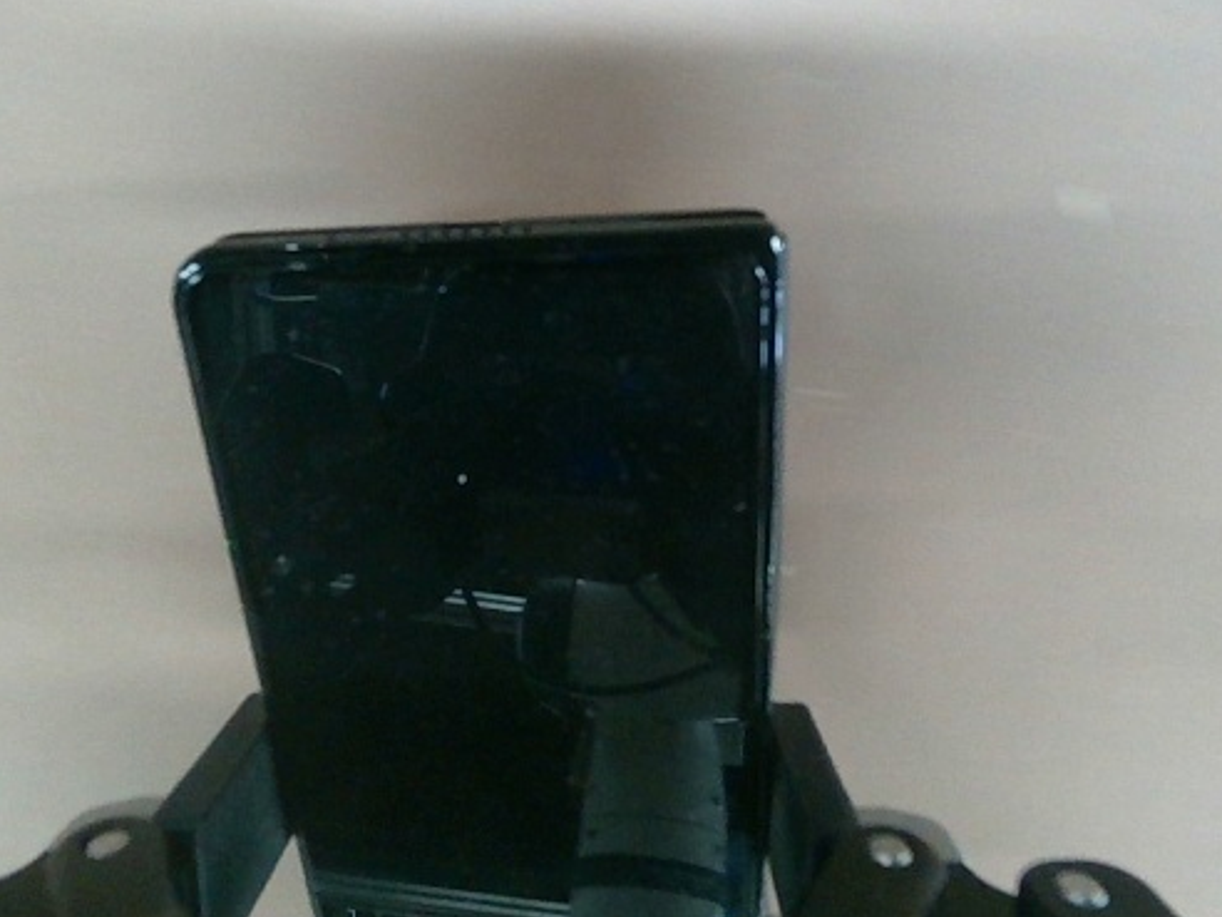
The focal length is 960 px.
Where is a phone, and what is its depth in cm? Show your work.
Pixel: (490, 438)
Endpoints: (242, 595), (771, 595)
Size in pixels = 771 - 242 = 529 px
Real size: about 7.0 cm
Distance = focal length * real size / size in pixels = 960 * 7.0 / 529 = 12.7 cm
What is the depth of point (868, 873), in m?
0.105
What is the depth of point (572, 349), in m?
0.113
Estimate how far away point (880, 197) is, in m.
0.183
